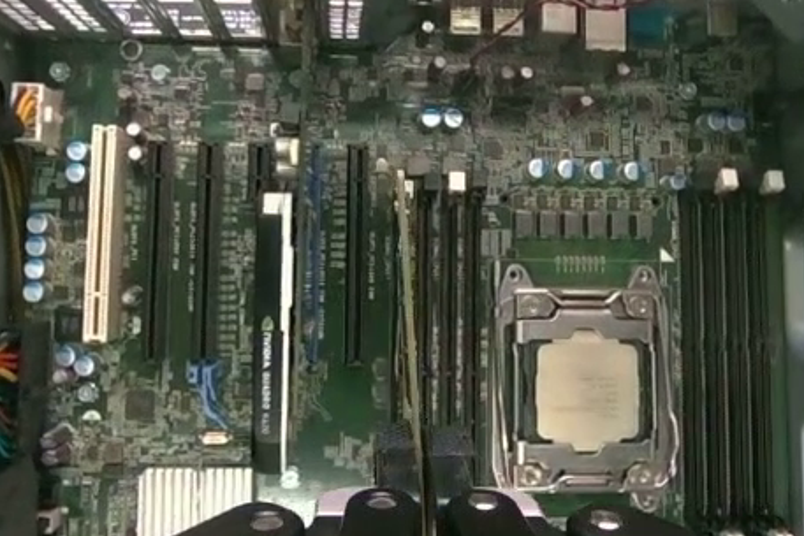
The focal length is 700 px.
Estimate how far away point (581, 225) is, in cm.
29.4
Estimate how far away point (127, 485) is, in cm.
27.8
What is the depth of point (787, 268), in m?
0.303
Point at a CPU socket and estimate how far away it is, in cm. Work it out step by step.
Position in the image: (584, 424)
Edge pixels: (582, 492), (585, 290)
Apparent size = √((585 - 582)² + (492 - 290)²) = 202 px
True size ≈ 8.3 cm
Distance = focal length · true size / apparent size = 700 · 8.3 / 202 = 28.8 cm
